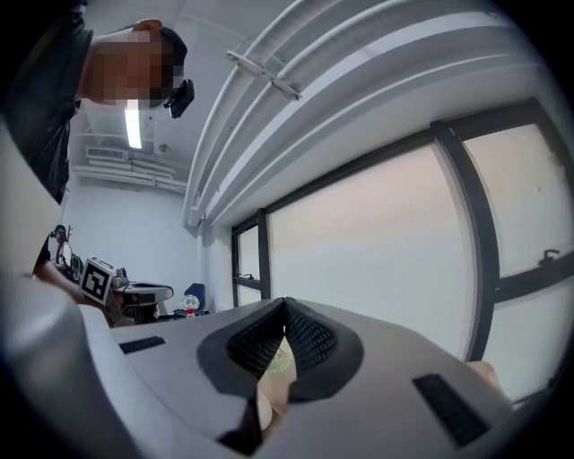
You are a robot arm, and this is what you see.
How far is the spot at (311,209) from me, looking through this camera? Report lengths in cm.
Depth: 106.0 cm.
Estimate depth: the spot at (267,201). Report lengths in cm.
I'd estimate 133.7 cm.
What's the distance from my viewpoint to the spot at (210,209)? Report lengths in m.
1.991 m.
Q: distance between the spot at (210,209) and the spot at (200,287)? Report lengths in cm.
roughly 127.5 cm
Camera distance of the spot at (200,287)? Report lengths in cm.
The spot at (200,287) sits about 188.9 cm away.
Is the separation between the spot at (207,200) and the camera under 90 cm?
Nope
